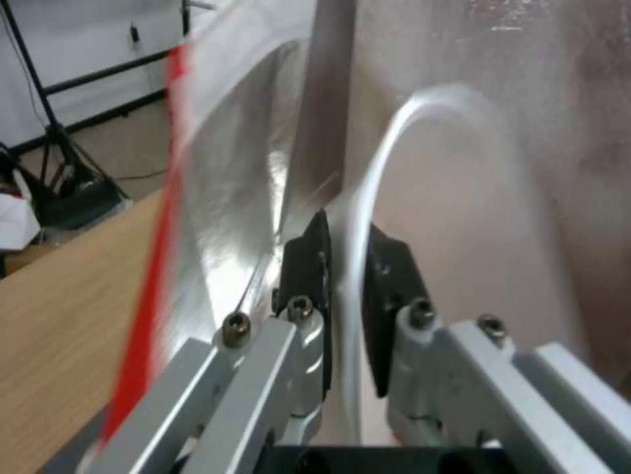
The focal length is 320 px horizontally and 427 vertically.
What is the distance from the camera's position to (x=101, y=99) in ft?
7.680

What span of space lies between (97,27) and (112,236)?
2.366 meters

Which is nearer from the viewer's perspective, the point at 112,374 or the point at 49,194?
the point at 112,374

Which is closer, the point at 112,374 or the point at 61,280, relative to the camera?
the point at 112,374

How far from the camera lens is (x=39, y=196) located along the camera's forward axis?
160.4 cm

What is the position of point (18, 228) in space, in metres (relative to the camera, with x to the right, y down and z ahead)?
(-1.198, -0.027, 1.282)

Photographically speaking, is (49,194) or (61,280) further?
(49,194)

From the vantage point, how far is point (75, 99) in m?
2.223

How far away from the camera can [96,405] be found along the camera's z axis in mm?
319

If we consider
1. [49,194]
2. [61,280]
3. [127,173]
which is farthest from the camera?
[127,173]

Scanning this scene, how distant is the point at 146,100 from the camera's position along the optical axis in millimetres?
2591

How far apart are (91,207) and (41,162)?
890 mm

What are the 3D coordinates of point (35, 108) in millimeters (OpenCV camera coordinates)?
(-1821, -631, 2070)

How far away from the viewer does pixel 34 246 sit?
135.1 cm

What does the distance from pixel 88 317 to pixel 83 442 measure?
0.124 metres

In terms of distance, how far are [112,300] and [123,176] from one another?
1.930 m

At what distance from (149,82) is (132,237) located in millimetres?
2516

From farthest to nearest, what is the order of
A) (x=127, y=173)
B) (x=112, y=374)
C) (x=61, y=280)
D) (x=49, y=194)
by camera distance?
(x=127, y=173)
(x=49, y=194)
(x=61, y=280)
(x=112, y=374)

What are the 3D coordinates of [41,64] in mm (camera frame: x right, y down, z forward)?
(-1751, -830, 2029)

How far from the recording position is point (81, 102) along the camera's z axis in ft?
7.394

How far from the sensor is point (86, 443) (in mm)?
298

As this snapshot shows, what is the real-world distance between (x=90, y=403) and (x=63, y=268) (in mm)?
187

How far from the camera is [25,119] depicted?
2.046 m
